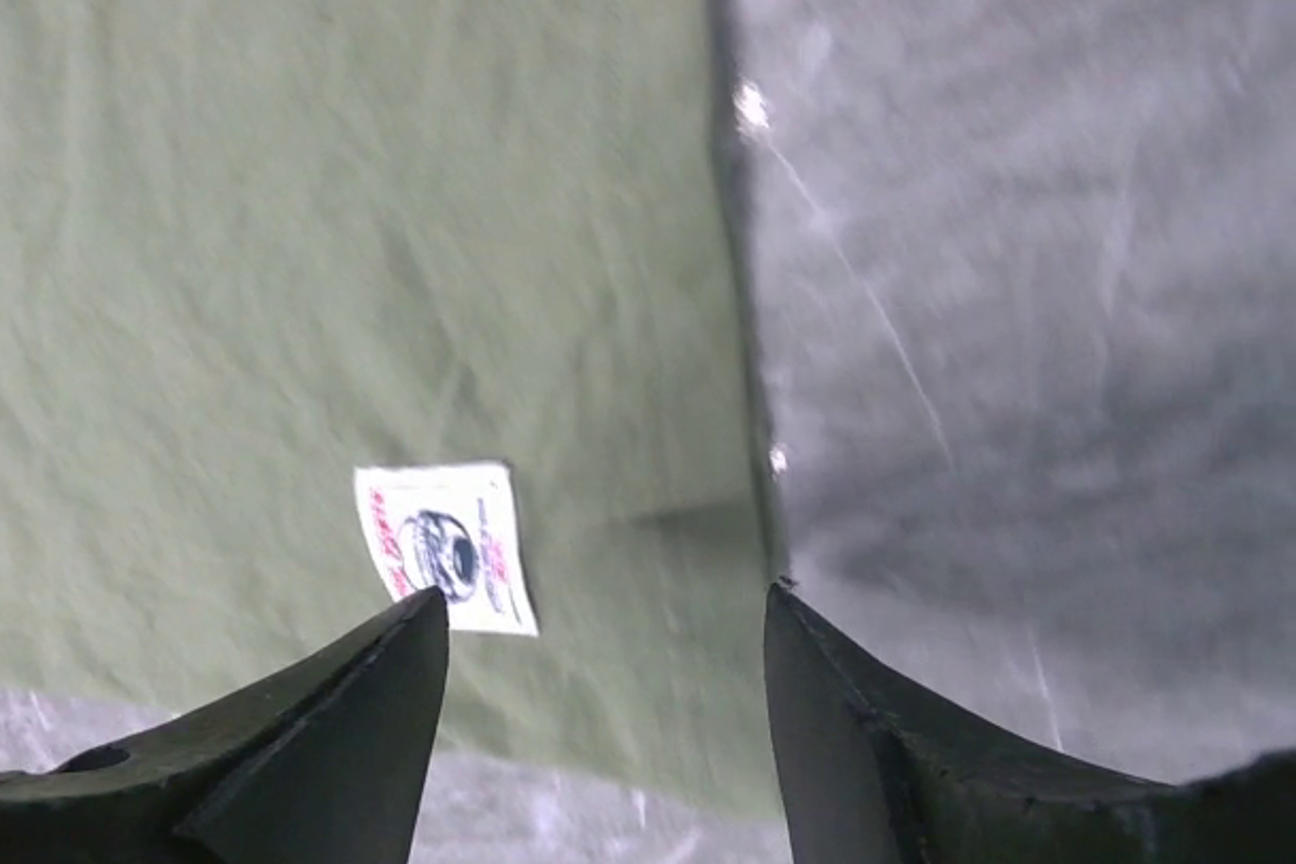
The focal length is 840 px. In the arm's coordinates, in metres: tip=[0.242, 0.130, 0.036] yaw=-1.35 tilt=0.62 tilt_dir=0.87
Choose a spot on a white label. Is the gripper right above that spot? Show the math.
White label: pixel (437, 522)
Where the gripper would land: (660, 548)
Offset right in the image ≈ -0.052 m
Offset up in the image ≈ -0.001 m
Image right, in the arm's axes = (cos(yaw), sin(yaw)) = (cos(-1.35), sin(-1.35)) = (0.219, -0.976)
Image up, in the arm's axes = (-sin(yaw), cos(yaw)) = (0.976, 0.219)
Move = offset right × image right + offset up × image up = -0.052 × (0.219, -0.976) + (-0.001) × (0.976, 0.219) = (-0.012, 0.051) m
Target = tip + move = (0.242, 0.130) + (-0.012, 0.051) = (0.230, 0.181) m
Distance to move = √((-0.012)² + 0.051²) = 0.052 m
Lined up (within 0.02 m)? 0.052 ≥ 0.02, so no
